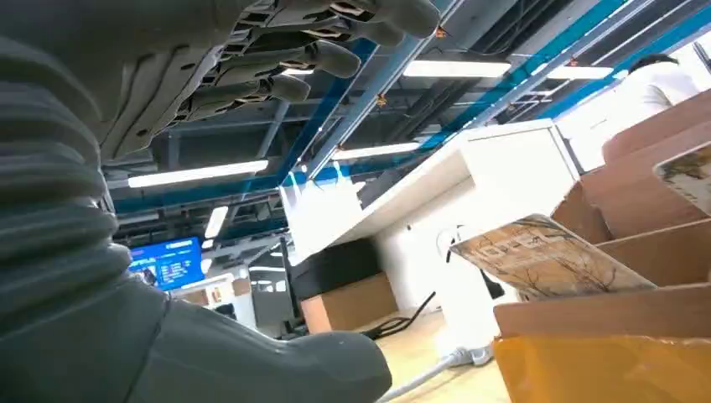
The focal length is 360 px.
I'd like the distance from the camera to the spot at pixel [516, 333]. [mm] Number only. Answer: 172
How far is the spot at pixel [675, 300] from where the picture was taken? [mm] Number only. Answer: 113
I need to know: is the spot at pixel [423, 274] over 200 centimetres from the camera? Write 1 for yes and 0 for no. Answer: 0
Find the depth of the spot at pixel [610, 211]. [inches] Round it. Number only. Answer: 9
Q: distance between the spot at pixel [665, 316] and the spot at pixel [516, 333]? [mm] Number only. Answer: 66
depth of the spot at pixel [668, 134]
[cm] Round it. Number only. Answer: 21
